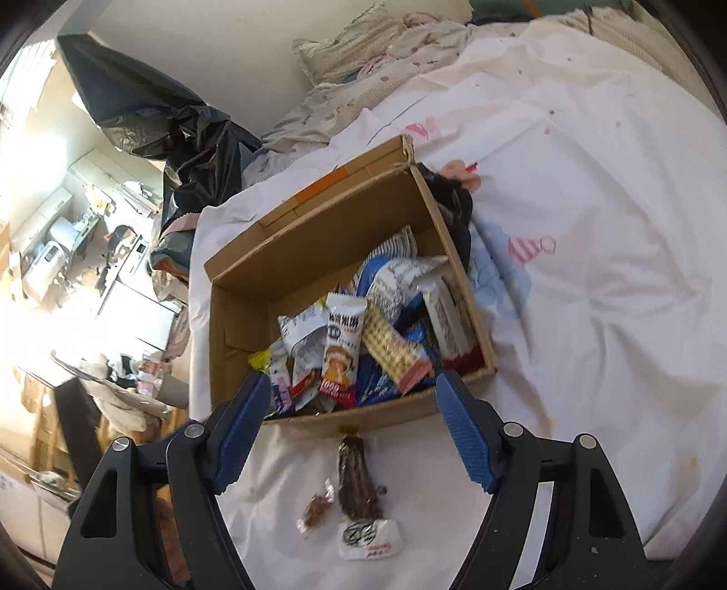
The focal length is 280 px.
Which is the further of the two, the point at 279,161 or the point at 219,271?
the point at 279,161

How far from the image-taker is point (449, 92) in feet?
1.51

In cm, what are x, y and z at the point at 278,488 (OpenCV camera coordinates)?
(-9.0, 22.8, 27.9)

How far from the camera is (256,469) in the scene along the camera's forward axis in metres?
0.31

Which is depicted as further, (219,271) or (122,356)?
(122,356)

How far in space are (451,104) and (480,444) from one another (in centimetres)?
60.1

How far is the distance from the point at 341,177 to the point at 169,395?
67.80 inches

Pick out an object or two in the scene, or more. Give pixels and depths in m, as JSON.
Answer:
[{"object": "black plastic bag", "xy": [182, 132], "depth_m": 0.771}, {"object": "open cardboard box", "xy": [318, 236], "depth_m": 0.290}, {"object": "small orange-brown candy packet", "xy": [317, 506], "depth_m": 0.232}, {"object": "long brown snack packet", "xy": [358, 477], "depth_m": 0.228}]

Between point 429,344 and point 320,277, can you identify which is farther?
point 320,277

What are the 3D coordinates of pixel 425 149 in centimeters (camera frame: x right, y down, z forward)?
(12.7, -26.3, 41.9)

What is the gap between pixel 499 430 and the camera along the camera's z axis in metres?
0.07

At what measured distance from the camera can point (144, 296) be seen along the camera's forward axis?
88.69 inches

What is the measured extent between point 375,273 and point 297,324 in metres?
0.09

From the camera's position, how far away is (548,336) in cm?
19.2

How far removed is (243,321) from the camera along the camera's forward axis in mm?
356

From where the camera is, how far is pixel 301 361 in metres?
0.26

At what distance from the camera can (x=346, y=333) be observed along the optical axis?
0.796 ft

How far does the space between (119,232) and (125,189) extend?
1.690ft
